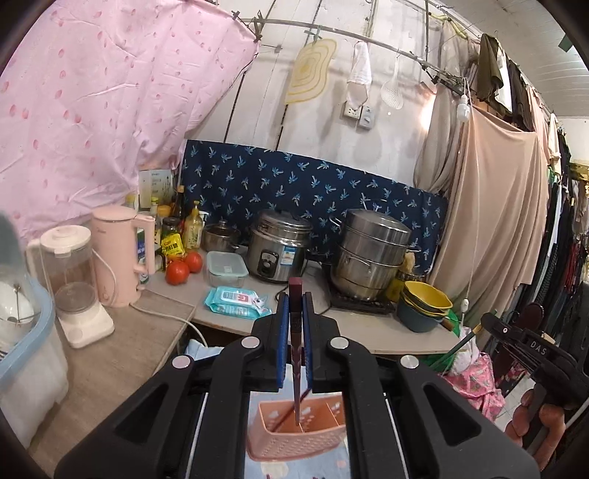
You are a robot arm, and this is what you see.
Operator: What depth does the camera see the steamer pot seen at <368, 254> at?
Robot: about 76.9 cm
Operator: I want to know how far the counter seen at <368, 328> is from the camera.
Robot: about 73.2 cm
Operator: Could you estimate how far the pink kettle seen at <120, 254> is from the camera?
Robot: about 42.3 cm
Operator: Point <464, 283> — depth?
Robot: about 105.5 cm
